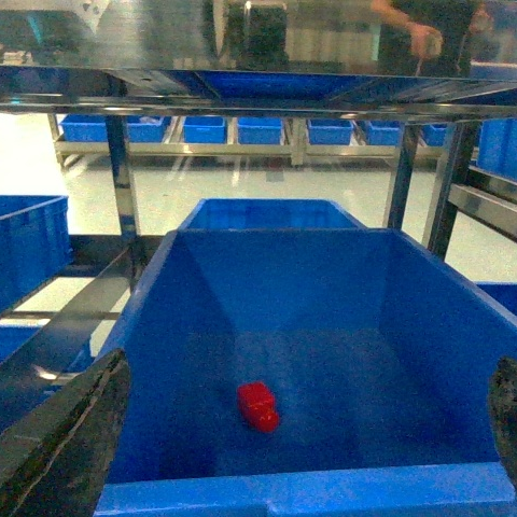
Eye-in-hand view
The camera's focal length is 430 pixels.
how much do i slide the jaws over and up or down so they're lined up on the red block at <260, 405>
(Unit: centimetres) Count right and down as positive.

[-2.3, 30.1]

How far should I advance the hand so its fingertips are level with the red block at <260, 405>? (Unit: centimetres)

25.8

